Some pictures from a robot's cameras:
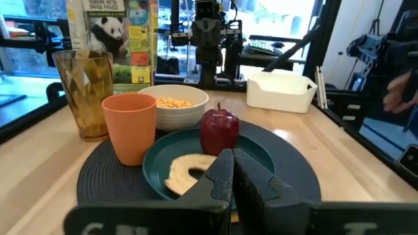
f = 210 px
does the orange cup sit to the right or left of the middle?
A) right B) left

B

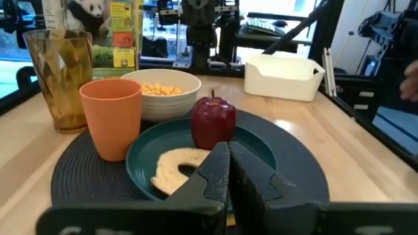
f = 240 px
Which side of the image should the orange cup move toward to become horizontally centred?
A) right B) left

A

